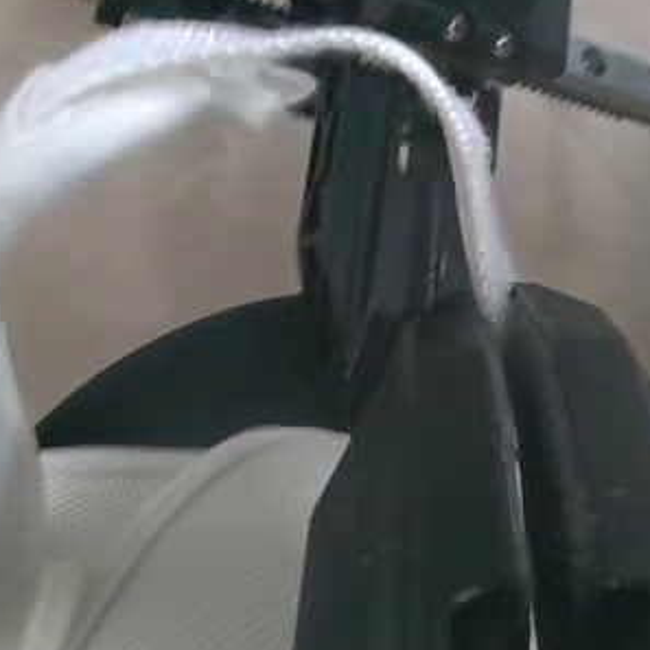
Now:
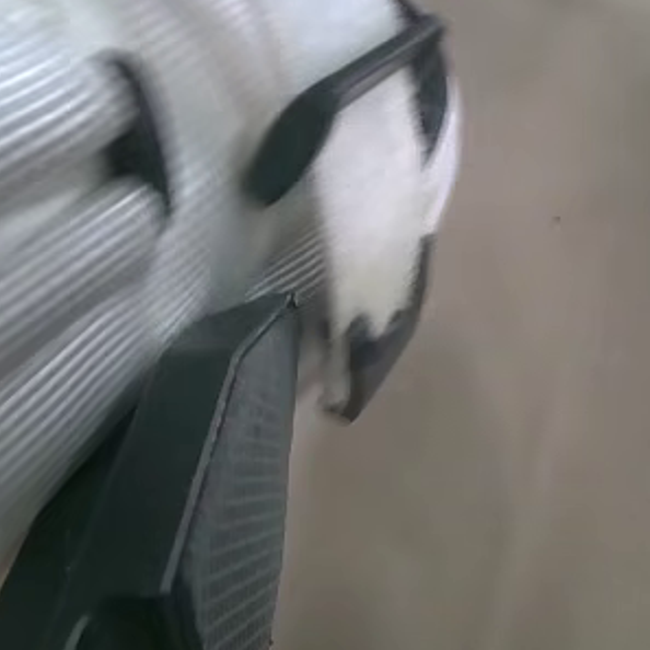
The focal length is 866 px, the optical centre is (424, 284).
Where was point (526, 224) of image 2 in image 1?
hidden
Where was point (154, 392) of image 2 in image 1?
on the gripper
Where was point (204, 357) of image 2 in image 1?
on the gripper
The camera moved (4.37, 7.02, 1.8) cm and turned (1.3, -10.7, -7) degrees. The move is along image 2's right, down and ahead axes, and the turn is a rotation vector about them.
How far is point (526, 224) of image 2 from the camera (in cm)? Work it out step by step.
In image 1: hidden, so can't triangulate
Estimated depth ~ 15.2 cm
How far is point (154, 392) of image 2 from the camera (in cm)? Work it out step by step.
In image 1: it moves with the camera, so can't triangulate
Estimated depth ~ 7.4 cm
